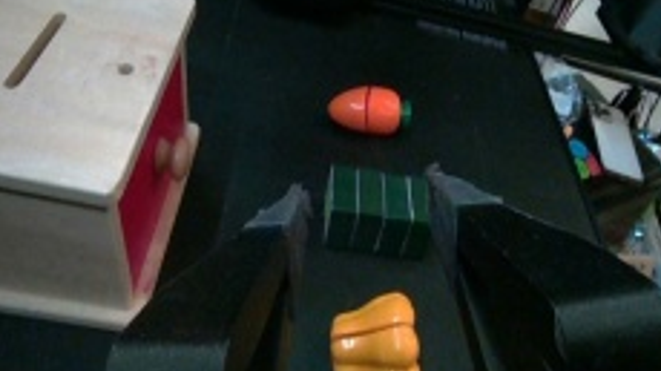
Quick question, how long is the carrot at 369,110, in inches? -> Around 3.1 in, longest side.
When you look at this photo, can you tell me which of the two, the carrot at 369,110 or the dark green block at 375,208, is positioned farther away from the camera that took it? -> The carrot is more distant.
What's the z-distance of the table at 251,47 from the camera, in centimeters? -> Estimated at 47.2 cm.
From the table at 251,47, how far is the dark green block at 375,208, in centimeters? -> I'd say 21.3 cm.
